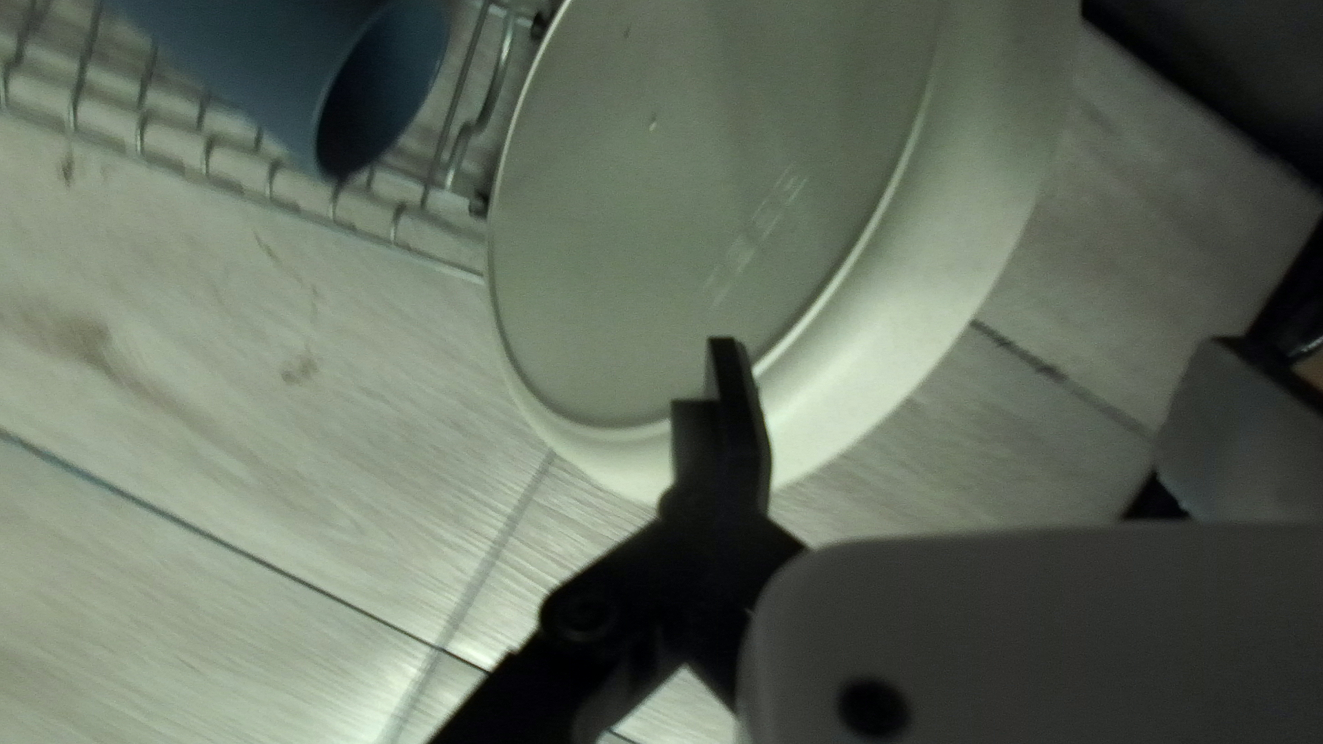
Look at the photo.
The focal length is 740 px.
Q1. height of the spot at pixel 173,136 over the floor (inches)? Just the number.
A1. 0.0

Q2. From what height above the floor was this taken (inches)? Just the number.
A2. 15.5

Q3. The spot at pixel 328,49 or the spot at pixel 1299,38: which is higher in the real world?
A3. spot at pixel 328,49

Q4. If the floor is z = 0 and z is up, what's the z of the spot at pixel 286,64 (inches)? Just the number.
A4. 4.1

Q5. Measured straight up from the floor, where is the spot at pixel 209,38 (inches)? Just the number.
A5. 3.7

